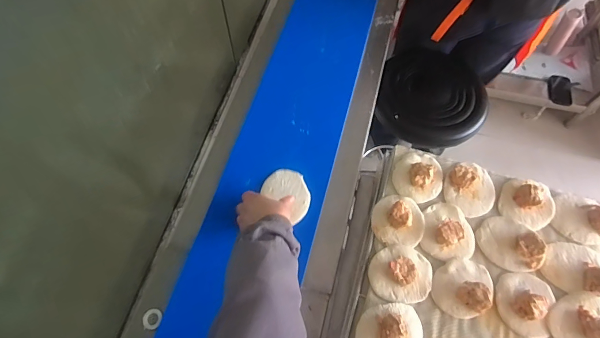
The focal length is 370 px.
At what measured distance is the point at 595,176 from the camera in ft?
5.55

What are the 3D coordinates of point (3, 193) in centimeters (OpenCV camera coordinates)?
(-107.2, 8.9, 132.7)

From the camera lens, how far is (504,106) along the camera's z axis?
5.847 feet

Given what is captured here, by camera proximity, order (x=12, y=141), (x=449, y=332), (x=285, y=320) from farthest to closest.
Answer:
1. (x=12, y=141)
2. (x=449, y=332)
3. (x=285, y=320)

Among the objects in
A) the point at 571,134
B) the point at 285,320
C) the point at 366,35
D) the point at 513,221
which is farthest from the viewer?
the point at 571,134

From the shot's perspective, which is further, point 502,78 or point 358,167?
point 502,78

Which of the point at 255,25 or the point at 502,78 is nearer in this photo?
the point at 255,25

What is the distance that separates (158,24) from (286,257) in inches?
25.07

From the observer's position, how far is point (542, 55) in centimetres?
176.3

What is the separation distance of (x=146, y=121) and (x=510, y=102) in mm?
1616

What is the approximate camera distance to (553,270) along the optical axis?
1.997ft

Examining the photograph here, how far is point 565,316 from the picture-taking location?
577mm

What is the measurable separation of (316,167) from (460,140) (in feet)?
1.76

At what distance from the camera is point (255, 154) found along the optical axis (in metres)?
0.73

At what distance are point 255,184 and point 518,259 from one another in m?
0.47

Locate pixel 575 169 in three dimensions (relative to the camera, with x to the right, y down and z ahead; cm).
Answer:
(127.7, 0.4, 172.7)

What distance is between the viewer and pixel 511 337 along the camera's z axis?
565 mm

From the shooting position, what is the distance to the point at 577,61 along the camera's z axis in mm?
1729

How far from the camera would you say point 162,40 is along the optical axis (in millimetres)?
842

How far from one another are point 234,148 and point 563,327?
0.63 metres

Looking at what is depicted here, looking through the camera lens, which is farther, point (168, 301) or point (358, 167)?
point (358, 167)

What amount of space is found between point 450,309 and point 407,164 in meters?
0.26

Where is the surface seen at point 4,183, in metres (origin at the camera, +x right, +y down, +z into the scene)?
(-1.060, 0.051, 1.315)
